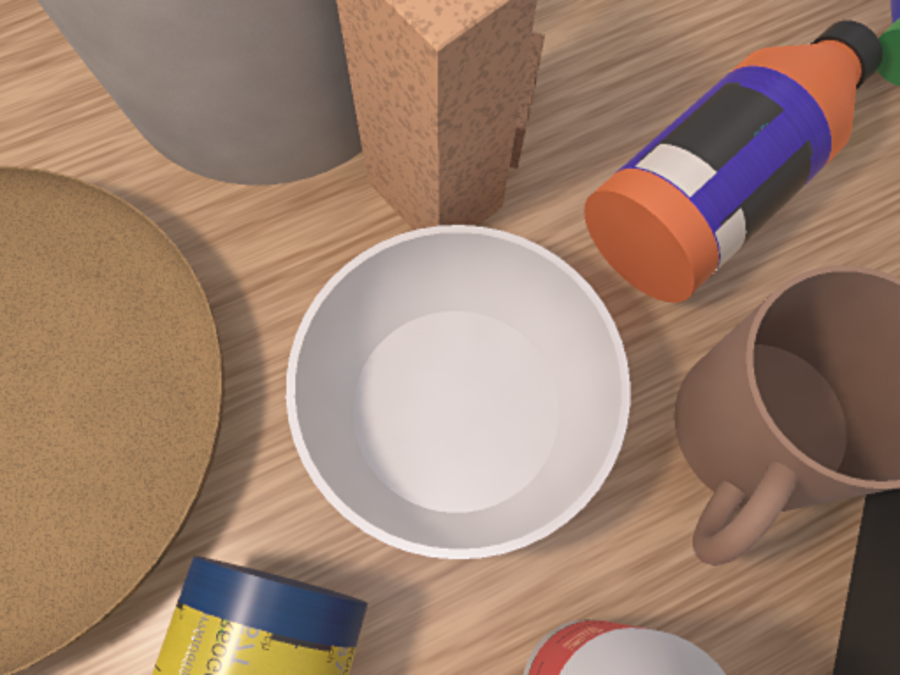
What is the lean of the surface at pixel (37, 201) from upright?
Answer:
48 degrees
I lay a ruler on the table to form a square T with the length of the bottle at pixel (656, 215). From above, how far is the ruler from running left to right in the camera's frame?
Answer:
44 degrees
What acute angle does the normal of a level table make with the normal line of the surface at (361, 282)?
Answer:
80 degrees
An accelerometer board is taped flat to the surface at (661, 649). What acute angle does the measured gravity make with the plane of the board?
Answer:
29 degrees
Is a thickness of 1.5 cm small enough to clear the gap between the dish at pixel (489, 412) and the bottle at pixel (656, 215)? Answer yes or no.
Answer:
yes
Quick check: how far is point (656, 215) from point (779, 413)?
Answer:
10.6 cm
